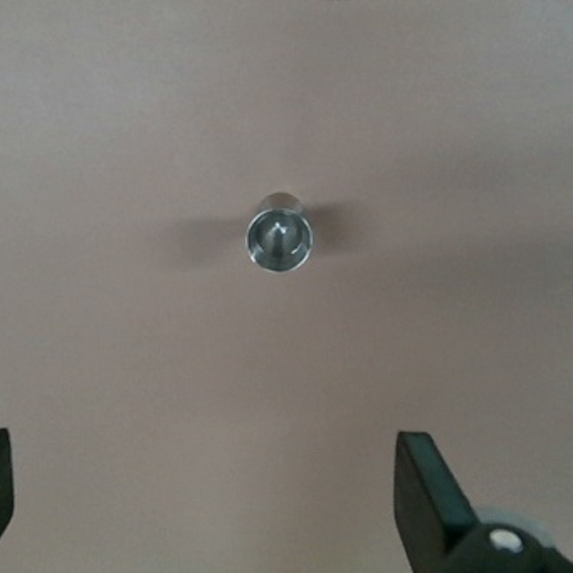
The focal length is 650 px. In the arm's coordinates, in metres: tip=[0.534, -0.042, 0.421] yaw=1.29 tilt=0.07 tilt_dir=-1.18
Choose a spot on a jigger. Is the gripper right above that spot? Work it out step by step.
Jigger: at (278, 234)
Where the gripper would land: (252, 254)
Gap right in the image ~ 0.019 m
Gap up in the image ~ 0.015 m
Image right, in the arm's axes = (cos(yaw), sin(yaw)) = (cos(1.29), sin(1.29)) = (0.277, 0.961)
Image up, in the arm's axes = (-sin(yaw), cos(yaw)) = (-0.961, 0.277)
Move = gap right * image right + gap up * image up = 0.019 * (0.277, 0.961) + 0.015 * (-0.961, 0.277) = (-0.009, 0.022) m
Target = tip + move = (0.534, -0.042) + (-0.009, 0.022) = (0.525, -0.020) m
Length of the move = sqrt((-0.009)**2 + 0.022**2) = 0.024 m
Lined up (within 0.02 m)? 0.024 >= 0.02, so no
